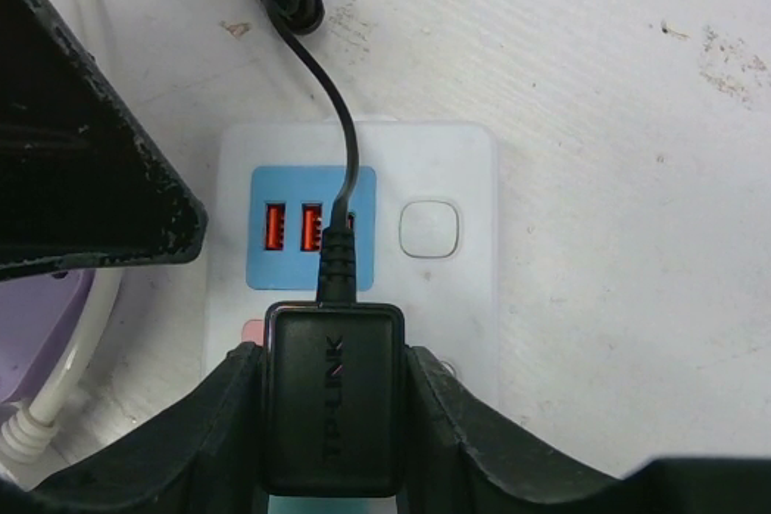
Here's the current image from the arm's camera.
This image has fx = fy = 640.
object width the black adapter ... 2.6 centimeters
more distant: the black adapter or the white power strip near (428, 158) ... the white power strip
